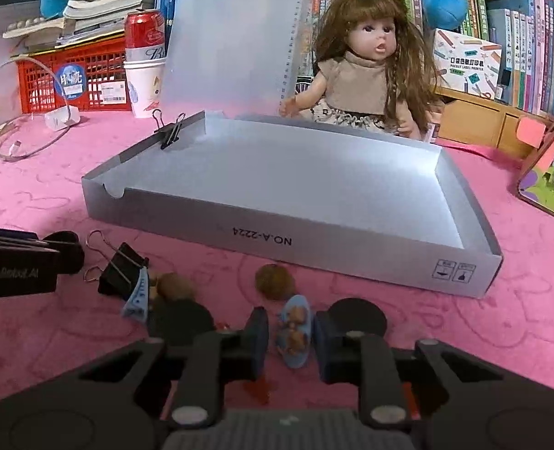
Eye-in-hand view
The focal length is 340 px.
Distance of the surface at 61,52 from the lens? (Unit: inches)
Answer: 20.8 in
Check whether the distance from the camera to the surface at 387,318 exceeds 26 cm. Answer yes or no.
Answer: No
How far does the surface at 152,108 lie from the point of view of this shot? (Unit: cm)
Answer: 51.6 cm
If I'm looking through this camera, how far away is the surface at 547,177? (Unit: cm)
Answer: 31.1 cm
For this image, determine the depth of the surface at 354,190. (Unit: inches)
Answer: 12.2 in
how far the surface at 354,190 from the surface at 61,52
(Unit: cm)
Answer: 64.7 cm
